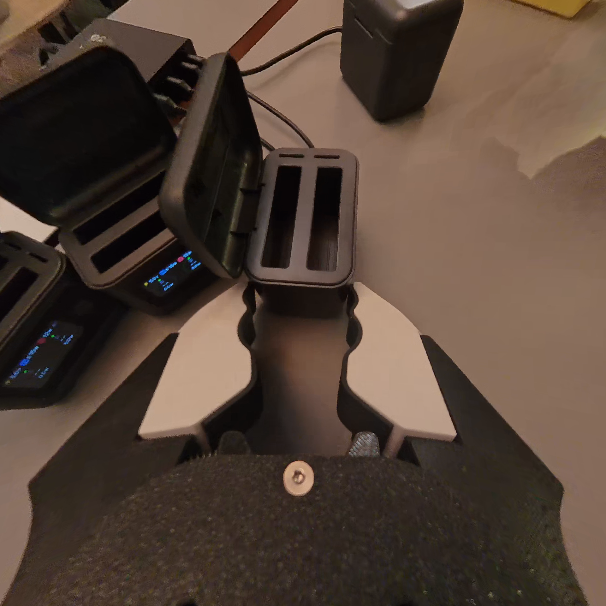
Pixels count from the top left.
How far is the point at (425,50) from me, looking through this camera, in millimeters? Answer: The depth is 159 millimeters.
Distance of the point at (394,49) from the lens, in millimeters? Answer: The point at (394,49) sits about 154 millimeters away.
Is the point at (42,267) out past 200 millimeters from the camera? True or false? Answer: false
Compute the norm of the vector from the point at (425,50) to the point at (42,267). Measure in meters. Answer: Around 0.244 meters, point to point.
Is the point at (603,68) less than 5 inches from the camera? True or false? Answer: false
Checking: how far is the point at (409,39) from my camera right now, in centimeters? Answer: Approximately 15.0 centimeters.
